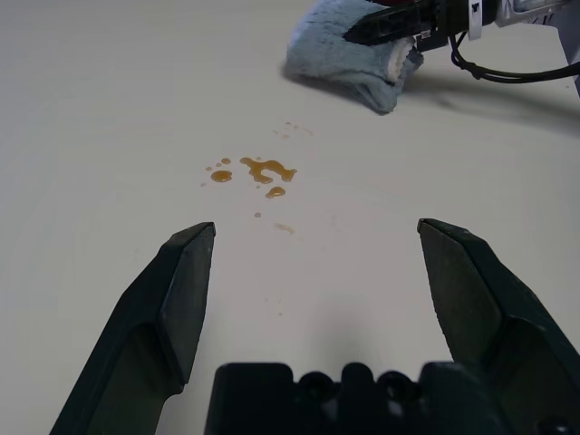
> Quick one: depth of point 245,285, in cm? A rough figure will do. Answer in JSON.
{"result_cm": 19}
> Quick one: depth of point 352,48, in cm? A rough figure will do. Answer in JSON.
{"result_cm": 36}
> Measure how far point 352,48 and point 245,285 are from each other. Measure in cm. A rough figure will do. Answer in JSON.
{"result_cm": 28}
